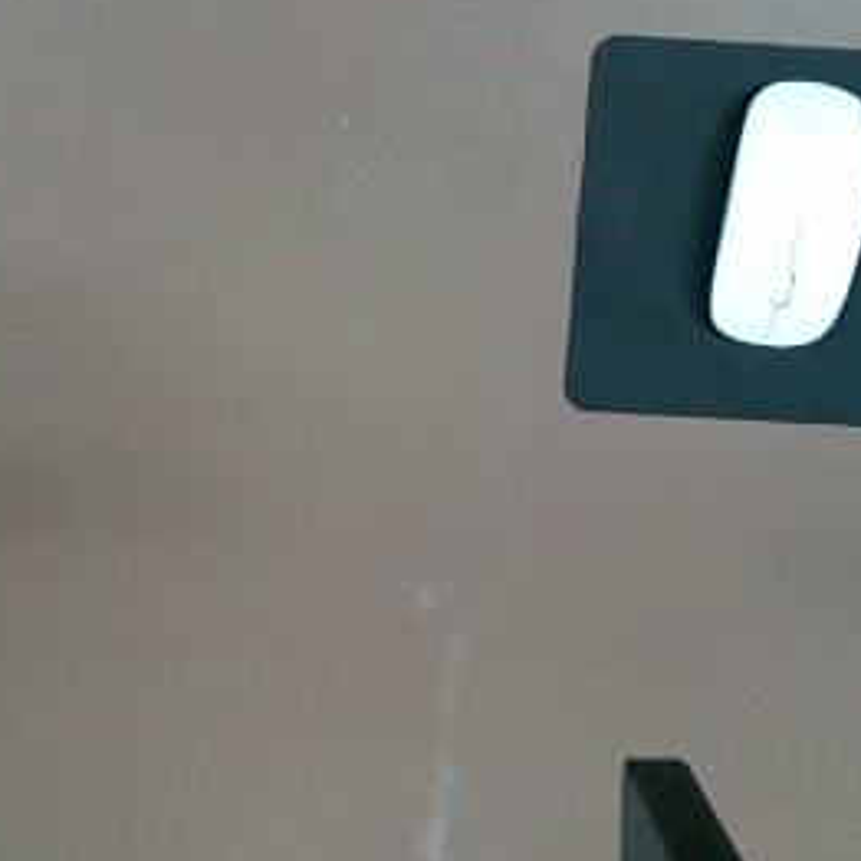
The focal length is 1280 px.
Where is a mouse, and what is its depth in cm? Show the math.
Pixel: (806, 142)
Edge pixels: (770, 347), (822, 83)
Apparent size = √((822 − 770)² + (347 − 83)²) = 269 px
Physical size ≈ 11.3 cm
Distance from the camera = focal length × physical size / apparent size = 1280 × 11.3 / 269 = 53.8 cm
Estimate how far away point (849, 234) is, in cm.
53.3
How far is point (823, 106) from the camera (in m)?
0.529
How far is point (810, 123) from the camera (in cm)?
52.8
